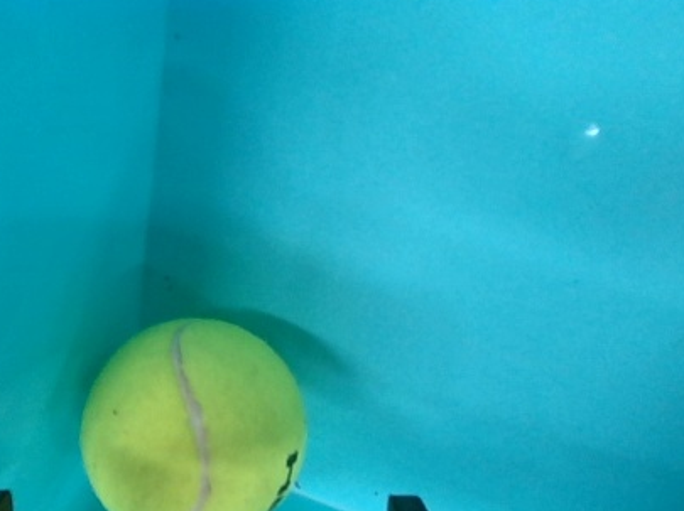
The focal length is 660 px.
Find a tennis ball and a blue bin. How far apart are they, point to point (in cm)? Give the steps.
Tennis ball: at (191, 432), depth ≈ 16.4 cm
Blue bin: at (10, 120), depth ≈ 13.0 cm
Gap in the image plane ≈ 7.8 cm
Depth gap = 16.4 − 13.0 = 3.4 cm
Distance = √(gap in the image plane² + depth gap²) = √(7.8² + 3.4²) = 8.5 cm
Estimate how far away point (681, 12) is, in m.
0.132
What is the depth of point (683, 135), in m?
0.141
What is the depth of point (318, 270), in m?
0.189
